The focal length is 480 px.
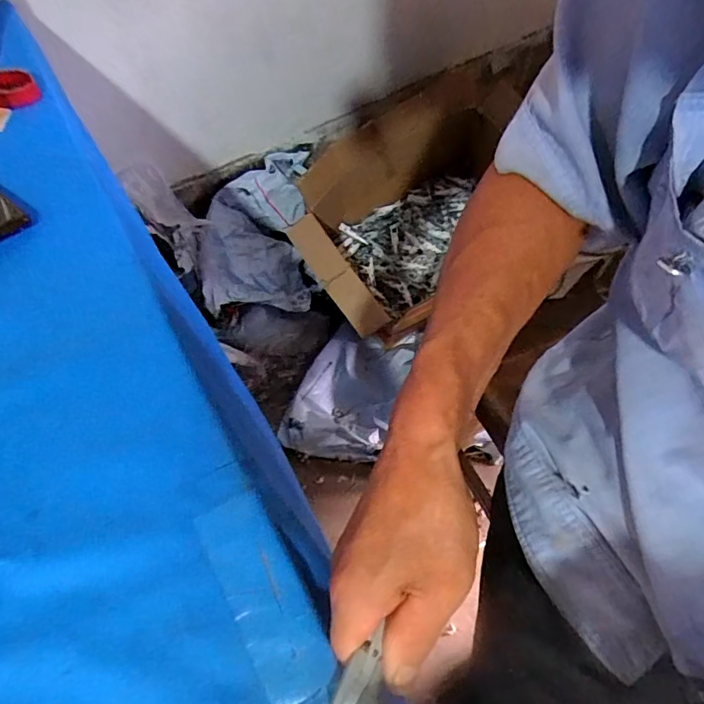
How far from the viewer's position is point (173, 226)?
2.730ft

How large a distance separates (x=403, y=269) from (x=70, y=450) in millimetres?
782

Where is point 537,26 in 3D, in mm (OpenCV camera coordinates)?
(405, -711, 1051)

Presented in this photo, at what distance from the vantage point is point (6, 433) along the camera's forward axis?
32.2 centimetres

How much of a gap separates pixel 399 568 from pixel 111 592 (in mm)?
168

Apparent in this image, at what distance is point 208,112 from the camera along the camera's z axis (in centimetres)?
89.5

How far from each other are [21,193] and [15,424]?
8.46 inches

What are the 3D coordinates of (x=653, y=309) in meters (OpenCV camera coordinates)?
(0.165, -0.023, 0.264)

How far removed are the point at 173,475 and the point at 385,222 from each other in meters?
0.86

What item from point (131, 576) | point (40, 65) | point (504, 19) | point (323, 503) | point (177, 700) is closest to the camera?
point (177, 700)

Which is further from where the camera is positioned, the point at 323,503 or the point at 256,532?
the point at 323,503

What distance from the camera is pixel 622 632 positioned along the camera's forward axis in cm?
29.9

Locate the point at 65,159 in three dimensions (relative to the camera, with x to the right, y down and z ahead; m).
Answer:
(-0.272, -0.182, 0.456)

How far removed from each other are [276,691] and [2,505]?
0.20m

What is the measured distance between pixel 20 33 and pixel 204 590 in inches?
24.84

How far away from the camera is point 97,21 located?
0.66 meters

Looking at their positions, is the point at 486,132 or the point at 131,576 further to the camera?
the point at 486,132

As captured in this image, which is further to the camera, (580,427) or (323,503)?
(323,503)

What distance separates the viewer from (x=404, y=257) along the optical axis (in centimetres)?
101.2

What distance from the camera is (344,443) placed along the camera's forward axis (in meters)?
0.94

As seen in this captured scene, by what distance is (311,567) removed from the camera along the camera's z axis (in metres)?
0.30

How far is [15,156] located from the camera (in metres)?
0.43

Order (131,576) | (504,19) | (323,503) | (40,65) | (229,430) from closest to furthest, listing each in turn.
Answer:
(131,576)
(229,430)
(40,65)
(323,503)
(504,19)
